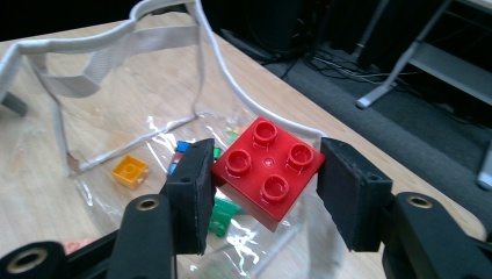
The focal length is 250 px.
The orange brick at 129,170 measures 3.7 cm across.
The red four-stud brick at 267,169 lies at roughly 8.9 cm from the camera.
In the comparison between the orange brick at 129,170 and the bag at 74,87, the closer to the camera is the bag.
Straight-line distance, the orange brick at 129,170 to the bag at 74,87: 14.5 cm.
